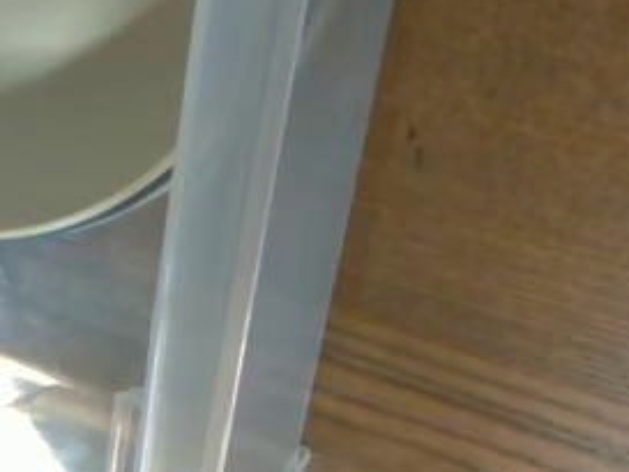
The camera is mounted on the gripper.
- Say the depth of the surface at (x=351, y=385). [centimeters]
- Measured from the camera, the surface at (x=351, y=385) is 23.5 centimeters away.
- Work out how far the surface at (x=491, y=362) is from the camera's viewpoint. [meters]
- From where the picture was taken, the surface at (x=491, y=362) is about 0.219 meters away.
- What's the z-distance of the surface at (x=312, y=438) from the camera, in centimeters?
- The camera sees the surface at (x=312, y=438) at a depth of 24.4 centimeters.
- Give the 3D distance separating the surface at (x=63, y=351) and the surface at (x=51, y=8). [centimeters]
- The distance of the surface at (x=63, y=351) from the surface at (x=51, y=8) is about 11.8 centimeters.
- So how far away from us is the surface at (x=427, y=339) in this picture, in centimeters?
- The surface at (x=427, y=339) appears at a camera distance of 22.4 centimeters.
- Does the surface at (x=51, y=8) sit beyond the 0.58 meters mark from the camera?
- no
